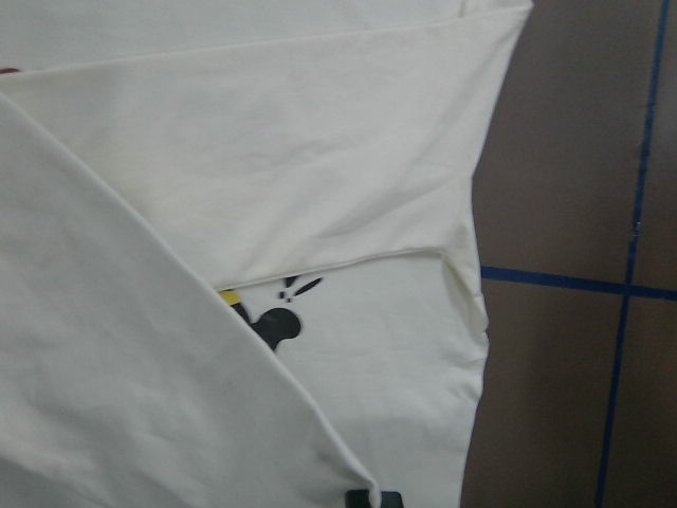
Estimate how far from the lens point (145, 204) is. I need it in centimetres.
Answer: 28.2
I want to know how far point (238, 85) is from the camera. I need it in centimetres.
Answer: 30.3
Measure point (497, 409) to point (445, 327), straight line. I need it in centimetres.
Answer: 8.8
Give the depth of point (15, 43) relative to the camera. I need it in centimetres.
Answer: 25.5
how far apart point (15, 43) and point (83, 71)
I need it in centimetres.
Answer: 3.3
i need the depth for point (83, 71)
I need it in centimetres.
Answer: 26.8
What's the distance between point (145, 204) and point (431, 296) (centimetres)?
Answer: 20.8
Report the depth value at point (445, 327). I need it in centimetres.
Answer: 37.5
